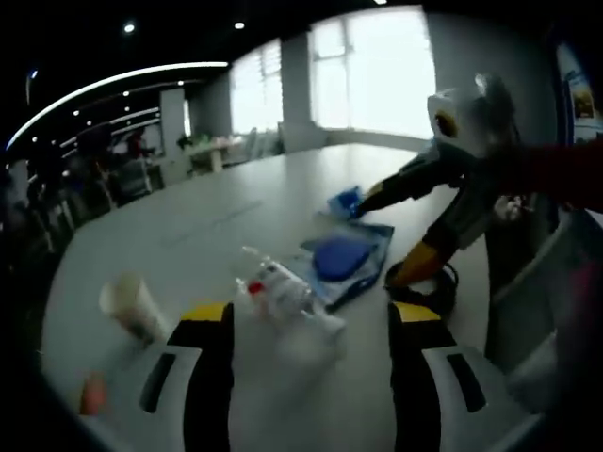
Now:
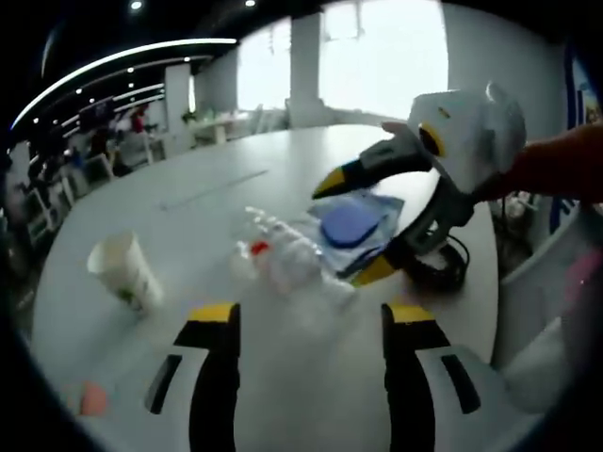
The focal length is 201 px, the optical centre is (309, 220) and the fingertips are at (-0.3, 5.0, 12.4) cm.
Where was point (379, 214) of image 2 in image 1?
[369, 243]
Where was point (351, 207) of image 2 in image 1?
[342, 239]
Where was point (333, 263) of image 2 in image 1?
[323, 297]
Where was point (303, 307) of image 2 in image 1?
[296, 343]
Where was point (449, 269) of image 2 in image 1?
[438, 292]
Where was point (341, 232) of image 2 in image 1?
[332, 264]
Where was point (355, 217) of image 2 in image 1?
[345, 248]
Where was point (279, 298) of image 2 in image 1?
[274, 333]
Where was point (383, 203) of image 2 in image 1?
[374, 232]
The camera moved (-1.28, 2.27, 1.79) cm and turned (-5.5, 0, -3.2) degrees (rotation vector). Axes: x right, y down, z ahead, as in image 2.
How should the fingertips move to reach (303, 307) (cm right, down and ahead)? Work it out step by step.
In image 1: (296, 343)
Lens distortion: too large to triangulate
Estimated depth ≈ 18.6 cm
Right of the camera ≈ -0.6 cm
Down from the camera ≈ 8.7 cm
From the fingertips = (right, down, depth) - fingertips = (-0.6, 8.7, 18.6) - (-0.3, 5.0, 12.4) = (-0.3, 3.7, 6.2) cm
If I closed now, would that point be between the fingertips? no
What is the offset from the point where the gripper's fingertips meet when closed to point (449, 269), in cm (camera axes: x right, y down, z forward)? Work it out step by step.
In image 1: (438, 292)
Lens distortion: too large to triangulate
Estimated depth ≈ 21.2 cm
Right of the camera ≈ 18.5 cm
Down from the camera ≈ 6.5 cm
From the fingertips = (right, down, depth) - fingertips = (18.5, 6.5, 21.2) - (-0.3, 5.0, 12.4) = (18.8, 1.5, 8.8) cm
If I closed now, would that point be between the fingertips? no
